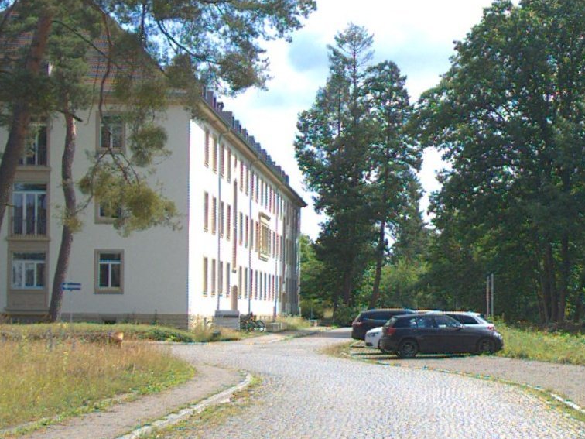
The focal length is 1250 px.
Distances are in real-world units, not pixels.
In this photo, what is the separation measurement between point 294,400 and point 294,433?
19.4 ft

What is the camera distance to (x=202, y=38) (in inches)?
1440

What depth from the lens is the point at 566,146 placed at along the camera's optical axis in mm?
76825

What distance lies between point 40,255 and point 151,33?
102 feet

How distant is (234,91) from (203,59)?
3887 millimetres

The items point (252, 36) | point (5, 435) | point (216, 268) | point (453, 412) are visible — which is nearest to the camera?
point (5, 435)

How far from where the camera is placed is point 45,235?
2686 inches

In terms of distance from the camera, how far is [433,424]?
17.1 m

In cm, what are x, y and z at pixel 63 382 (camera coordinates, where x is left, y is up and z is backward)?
(339, -233, -1913)

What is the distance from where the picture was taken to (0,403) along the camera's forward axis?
16285mm

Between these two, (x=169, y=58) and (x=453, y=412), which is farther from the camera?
(x=169, y=58)

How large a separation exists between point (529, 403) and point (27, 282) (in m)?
50.1

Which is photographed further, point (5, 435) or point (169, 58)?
point (169, 58)

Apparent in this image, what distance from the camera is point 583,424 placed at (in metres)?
17.9

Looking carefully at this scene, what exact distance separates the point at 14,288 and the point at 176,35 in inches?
1251

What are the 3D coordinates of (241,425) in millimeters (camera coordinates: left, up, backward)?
(703, -2701, -17304)

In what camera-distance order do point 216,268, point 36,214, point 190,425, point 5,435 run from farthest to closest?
point 216,268, point 36,214, point 190,425, point 5,435

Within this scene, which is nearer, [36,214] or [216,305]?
[36,214]

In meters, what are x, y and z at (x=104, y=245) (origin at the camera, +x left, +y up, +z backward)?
(9.81, -1.33, -67.90)

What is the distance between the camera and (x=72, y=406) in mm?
17878

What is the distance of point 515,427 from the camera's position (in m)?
17.2

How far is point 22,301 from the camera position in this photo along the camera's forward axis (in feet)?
223

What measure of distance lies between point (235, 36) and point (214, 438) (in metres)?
21.6
